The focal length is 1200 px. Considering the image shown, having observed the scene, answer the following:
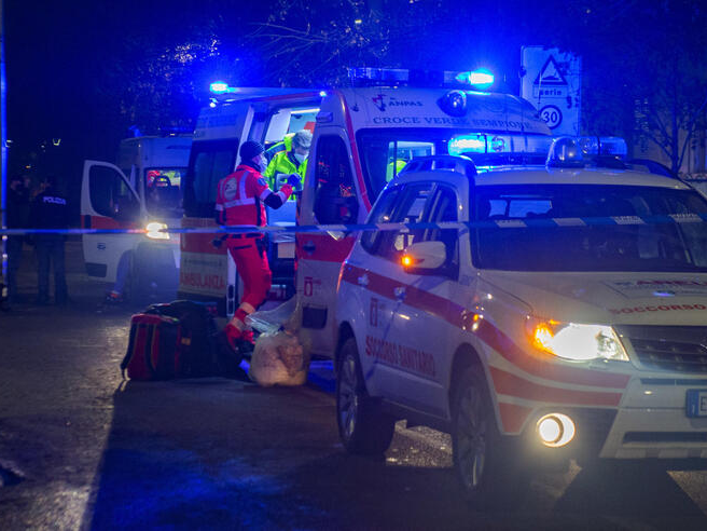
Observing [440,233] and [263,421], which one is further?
[263,421]

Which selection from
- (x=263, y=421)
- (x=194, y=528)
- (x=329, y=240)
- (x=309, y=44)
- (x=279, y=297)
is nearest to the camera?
(x=194, y=528)

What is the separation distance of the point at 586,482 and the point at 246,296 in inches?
222

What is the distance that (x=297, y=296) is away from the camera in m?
10.3

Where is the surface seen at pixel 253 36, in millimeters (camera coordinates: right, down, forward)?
(-1877, -4313, 22655)

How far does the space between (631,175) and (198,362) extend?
457 centimetres

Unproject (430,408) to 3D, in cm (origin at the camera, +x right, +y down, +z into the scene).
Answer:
(40, 75, 630)

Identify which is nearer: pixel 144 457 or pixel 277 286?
pixel 144 457

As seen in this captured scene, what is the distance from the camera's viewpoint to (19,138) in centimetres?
3632

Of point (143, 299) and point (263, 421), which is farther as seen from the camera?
point (143, 299)

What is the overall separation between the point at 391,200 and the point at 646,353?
2.64 metres

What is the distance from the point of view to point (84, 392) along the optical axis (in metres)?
9.50

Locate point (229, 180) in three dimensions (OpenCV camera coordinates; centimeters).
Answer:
(-122, -83, 1177)

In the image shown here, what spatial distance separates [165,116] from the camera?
36.5 meters

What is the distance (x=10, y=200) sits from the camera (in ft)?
67.8

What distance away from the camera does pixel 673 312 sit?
5427mm

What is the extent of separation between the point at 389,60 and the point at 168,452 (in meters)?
14.6

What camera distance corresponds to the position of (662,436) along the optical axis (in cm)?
531

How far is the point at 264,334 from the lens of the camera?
32.5 ft

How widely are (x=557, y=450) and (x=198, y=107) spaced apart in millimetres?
28835

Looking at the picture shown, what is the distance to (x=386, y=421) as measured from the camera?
7.15 metres

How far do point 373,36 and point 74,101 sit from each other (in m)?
16.0

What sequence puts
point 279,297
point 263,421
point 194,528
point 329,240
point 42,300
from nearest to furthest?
point 194,528 → point 263,421 → point 329,240 → point 279,297 → point 42,300
